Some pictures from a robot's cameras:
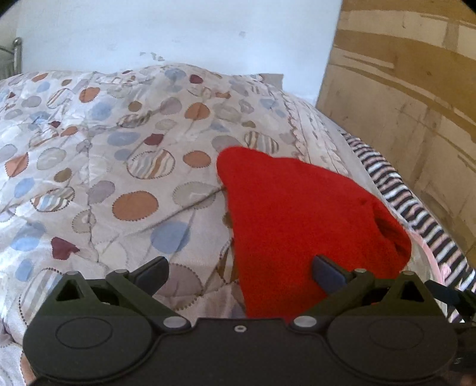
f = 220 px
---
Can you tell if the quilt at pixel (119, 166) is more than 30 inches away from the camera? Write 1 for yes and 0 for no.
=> 0
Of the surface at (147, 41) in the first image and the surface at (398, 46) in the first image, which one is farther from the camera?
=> surface at (147, 41) in the first image
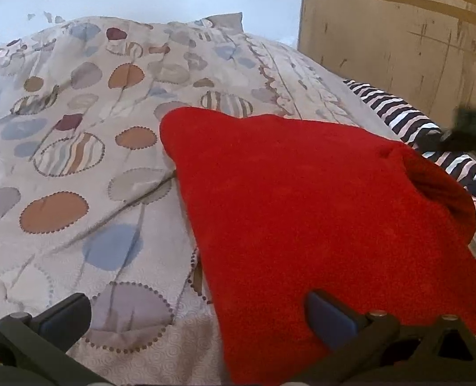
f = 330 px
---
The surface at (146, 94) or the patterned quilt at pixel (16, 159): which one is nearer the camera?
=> patterned quilt at pixel (16, 159)
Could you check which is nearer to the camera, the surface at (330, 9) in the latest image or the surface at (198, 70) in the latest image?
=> surface at (198, 70) in the latest image
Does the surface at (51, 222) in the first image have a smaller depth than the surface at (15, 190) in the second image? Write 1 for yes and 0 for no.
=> 1
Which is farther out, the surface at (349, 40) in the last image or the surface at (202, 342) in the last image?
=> surface at (349, 40) in the last image
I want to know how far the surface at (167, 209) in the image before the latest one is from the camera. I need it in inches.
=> 11.4
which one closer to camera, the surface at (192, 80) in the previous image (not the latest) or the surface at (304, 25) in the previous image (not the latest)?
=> surface at (192, 80) in the previous image (not the latest)
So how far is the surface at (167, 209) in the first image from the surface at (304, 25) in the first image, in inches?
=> 59.3
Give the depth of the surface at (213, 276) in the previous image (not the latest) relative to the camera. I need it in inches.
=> 9.2
